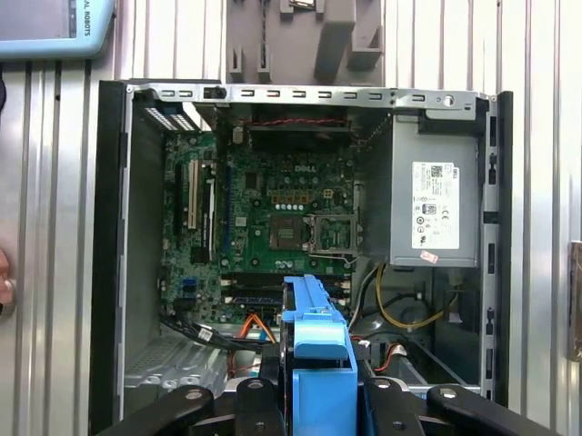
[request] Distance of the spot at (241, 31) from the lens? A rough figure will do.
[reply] ~0.48 m
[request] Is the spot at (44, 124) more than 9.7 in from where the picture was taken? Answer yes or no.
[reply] yes
